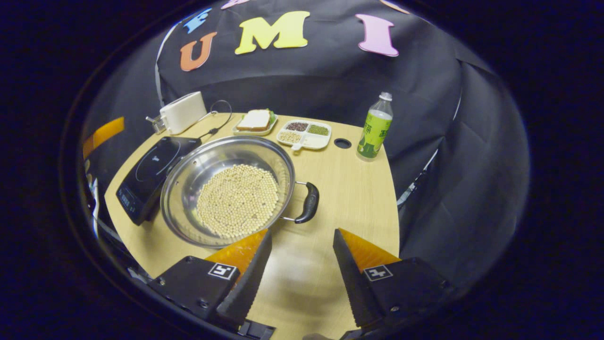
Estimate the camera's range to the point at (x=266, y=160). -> 330 millimeters
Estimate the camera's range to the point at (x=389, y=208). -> 301 millimeters
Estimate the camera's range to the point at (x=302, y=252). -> 237 millimeters
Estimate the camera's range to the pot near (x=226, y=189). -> 303 millimeters
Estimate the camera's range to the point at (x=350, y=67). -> 460 millimeters
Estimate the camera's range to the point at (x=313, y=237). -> 259 millimeters
